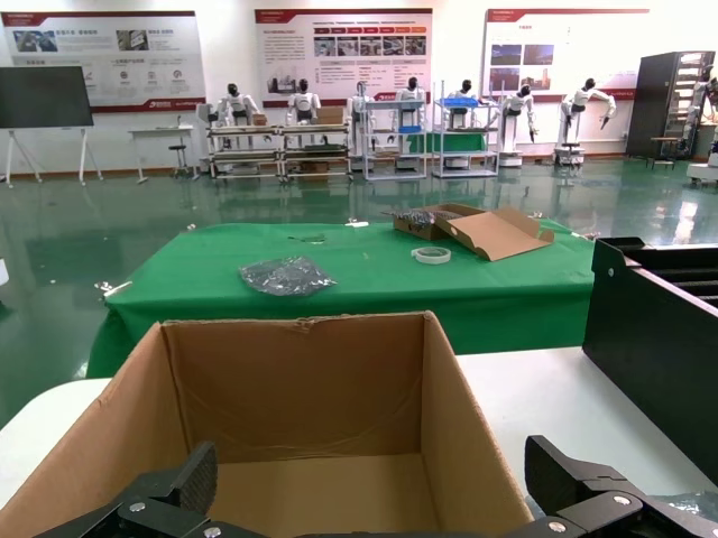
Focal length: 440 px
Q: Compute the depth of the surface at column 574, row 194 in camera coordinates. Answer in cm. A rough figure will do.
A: In this image, the depth of the surface at column 574, row 194 is roughly 520 cm.
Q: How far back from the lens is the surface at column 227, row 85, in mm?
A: The surface at column 227, row 85 is at a depth of 6972 mm.
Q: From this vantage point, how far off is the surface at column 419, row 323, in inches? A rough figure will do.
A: Seen from the camera, the surface at column 419, row 323 lies at a depth of 15 in.
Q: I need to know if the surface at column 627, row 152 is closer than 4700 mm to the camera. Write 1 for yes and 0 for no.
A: 0
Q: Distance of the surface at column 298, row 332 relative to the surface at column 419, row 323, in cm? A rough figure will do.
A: The 3D distance between the surface at column 419, row 323 and the surface at column 298, row 332 comes to 11 cm.
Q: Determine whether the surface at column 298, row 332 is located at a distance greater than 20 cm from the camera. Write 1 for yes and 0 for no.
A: 1
